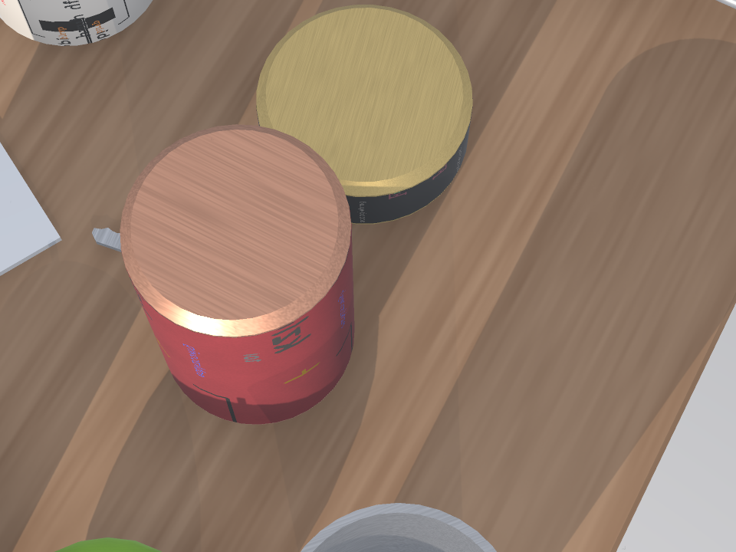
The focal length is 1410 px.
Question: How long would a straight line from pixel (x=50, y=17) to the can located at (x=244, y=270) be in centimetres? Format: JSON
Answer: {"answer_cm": 18.7}

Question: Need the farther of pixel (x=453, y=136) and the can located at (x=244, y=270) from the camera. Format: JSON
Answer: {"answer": "pixel (x=453, y=136)"}

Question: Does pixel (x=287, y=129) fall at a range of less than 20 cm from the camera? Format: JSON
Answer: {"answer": false}

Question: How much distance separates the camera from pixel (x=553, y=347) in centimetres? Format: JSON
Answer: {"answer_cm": 54.9}

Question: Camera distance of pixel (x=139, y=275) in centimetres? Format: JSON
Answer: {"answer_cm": 44.3}

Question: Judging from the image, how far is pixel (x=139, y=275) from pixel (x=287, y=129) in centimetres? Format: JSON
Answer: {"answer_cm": 12.3}

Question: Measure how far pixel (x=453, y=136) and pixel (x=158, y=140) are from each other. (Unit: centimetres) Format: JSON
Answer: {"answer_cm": 12.5}

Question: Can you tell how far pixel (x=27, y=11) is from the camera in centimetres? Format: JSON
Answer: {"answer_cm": 57.0}

